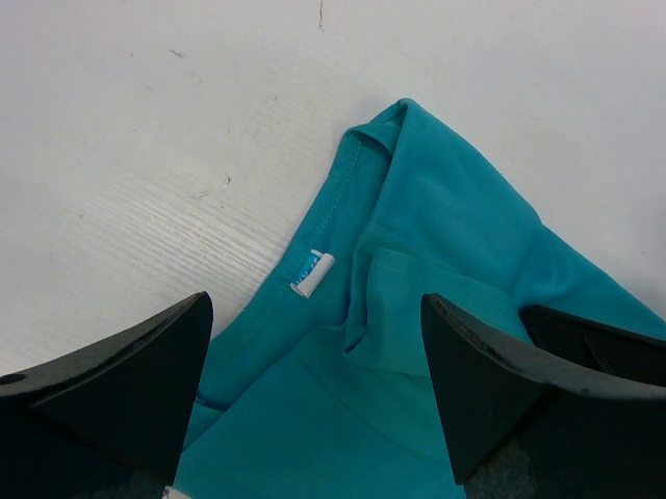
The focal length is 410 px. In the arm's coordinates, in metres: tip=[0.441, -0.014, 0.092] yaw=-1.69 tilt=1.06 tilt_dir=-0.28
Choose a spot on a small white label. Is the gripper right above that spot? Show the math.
Small white label: at (313, 274)
Spot straight below the gripper: (285, 304)
Gap right in the image ≈ 0.015 m
Gap up in the image ≈ 0.017 m
Image right, in the arm's axes = (cos(yaw), sin(yaw)) = (cos(-1.69), sin(-1.69)) = (-0.119, -0.993)
Image up, in the arm's axes = (-sin(yaw), cos(yaw)) = (0.993, -0.119)
Move = gap right × image right + gap up × image up = 0.015 × (-0.119, -0.993) + 0.017 × (0.993, -0.119) = (0.015, -0.017) m
New position = tip + move = (0.441, -0.014) + (0.015, -0.017) = (0.456, -0.031) m
Length of the move = √(0.015² + (-0.017)²) = 0.023 m
Lined up (within 0.02 m)? 0.023 ≥ 0.02, so no
